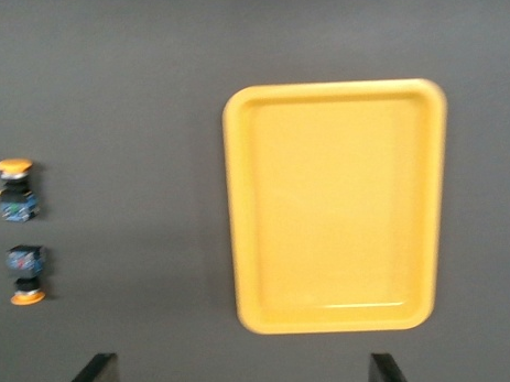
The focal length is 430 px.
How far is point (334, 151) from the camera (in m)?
0.56
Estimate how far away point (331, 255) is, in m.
0.59
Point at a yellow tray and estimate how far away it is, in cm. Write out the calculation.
Pixel: (335, 162)
Edges: (333, 82), (344, 330)
Span in the image = √((344 - 333)² + (330 - 82)²) = 248 px
Physical span ≈ 33.4 cm
Depth = focal length × physical span / span in the image = 430 × 33.4 / 248 = 57.9 cm
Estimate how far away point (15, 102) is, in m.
0.55
